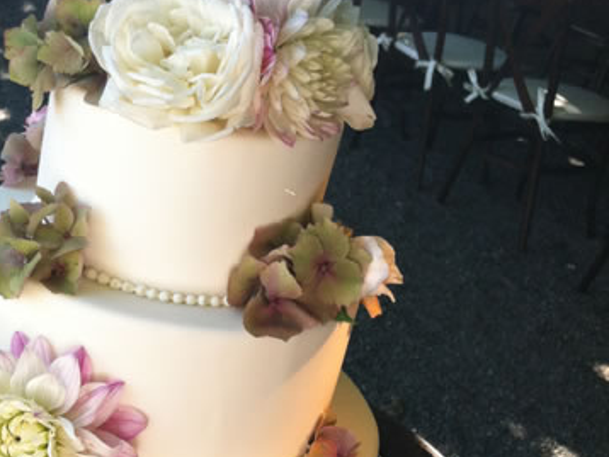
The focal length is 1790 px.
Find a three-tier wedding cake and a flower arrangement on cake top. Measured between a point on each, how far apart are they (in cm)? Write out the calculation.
Three-tier wedding cake: pixel (152, 352), depth ≈ 103.3 cm
Flower arrangement on cake top: pixel (199, 34), depth ≈ 95.3 cm
Difference in the image plane ≈ 17.1 cm
Depth difference = 103.3 - 95.3 = 8.0 cm
Straight-line distance = √(difference in the image plane² + depth difference²) = √(17.1² + 8.0²) = 18.9 cm
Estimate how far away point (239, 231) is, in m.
1.04
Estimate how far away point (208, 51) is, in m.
0.95
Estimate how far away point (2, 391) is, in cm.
101.1
